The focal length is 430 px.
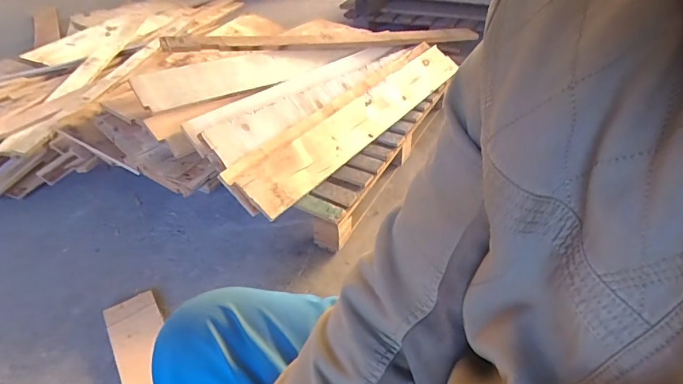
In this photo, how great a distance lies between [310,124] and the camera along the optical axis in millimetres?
1258

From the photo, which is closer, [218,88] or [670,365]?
[670,365]

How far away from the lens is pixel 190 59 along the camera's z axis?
1.443 meters

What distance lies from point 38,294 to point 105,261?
16.4 centimetres

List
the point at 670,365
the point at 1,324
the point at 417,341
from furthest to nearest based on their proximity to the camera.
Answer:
the point at 1,324
the point at 417,341
the point at 670,365

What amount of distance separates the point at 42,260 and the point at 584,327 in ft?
4.350

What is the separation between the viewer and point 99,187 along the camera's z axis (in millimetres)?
1342

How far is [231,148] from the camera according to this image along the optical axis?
1.119 m

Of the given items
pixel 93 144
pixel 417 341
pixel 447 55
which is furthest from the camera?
pixel 447 55

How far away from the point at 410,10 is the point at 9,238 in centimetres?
187.2

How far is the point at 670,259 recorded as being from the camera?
17.6cm

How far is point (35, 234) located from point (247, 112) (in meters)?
0.704

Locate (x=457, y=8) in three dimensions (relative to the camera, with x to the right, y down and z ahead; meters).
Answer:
(0.563, -0.886, 2.082)

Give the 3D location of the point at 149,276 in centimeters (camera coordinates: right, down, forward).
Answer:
(-49.8, 22.0, 111.9)

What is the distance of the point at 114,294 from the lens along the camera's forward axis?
107.9 centimetres

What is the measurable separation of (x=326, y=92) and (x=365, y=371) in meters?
1.116

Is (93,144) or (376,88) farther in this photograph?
(376,88)

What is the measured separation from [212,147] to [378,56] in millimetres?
756

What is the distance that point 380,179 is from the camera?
4.280 feet

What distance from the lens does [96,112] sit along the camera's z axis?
1.255 metres

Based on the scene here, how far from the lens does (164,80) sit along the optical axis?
1149 mm

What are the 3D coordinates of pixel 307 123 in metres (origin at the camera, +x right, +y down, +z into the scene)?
(-0.100, -0.200, 1.254)
